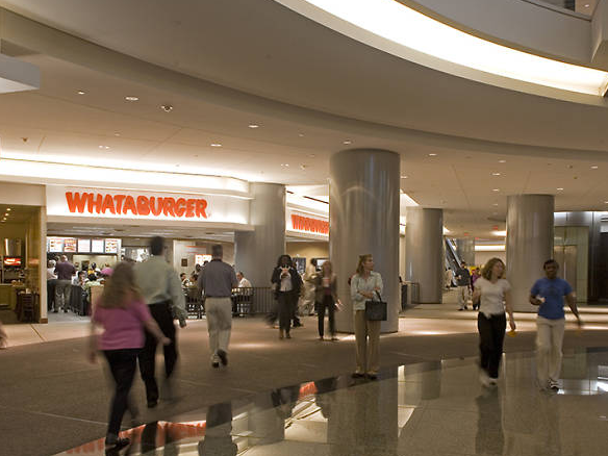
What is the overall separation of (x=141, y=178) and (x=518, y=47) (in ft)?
40.0

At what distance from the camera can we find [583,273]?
32.8 m

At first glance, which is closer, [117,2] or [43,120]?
[117,2]

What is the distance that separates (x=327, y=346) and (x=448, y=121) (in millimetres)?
4911

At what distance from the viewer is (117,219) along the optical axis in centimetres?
1877

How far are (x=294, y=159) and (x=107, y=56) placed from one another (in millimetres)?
8014

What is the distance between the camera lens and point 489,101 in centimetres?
1109

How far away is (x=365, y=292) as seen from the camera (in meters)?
8.95

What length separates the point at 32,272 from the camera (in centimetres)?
1787

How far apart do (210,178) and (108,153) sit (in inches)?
166

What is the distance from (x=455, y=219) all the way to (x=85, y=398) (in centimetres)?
2940

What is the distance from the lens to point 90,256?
26002mm

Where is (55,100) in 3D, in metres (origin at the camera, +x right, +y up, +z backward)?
(-3.97, 2.05, -10.74)

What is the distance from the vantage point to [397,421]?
6.77m

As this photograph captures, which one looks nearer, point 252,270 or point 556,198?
point 252,270

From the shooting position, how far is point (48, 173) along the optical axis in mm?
17597

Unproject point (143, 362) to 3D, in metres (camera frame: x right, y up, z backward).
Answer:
(-1.75, -1.47, -7.36)

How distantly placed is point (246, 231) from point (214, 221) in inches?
51.2

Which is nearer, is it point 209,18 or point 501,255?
point 209,18

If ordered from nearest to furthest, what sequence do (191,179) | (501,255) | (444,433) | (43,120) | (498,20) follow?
(444,433)
(498,20)
(43,120)
(191,179)
(501,255)

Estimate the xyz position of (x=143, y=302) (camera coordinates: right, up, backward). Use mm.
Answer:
(-1416, -655, -5948)

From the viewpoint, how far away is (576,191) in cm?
2254

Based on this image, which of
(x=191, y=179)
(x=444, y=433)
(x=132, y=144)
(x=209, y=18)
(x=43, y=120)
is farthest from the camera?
(x=191, y=179)
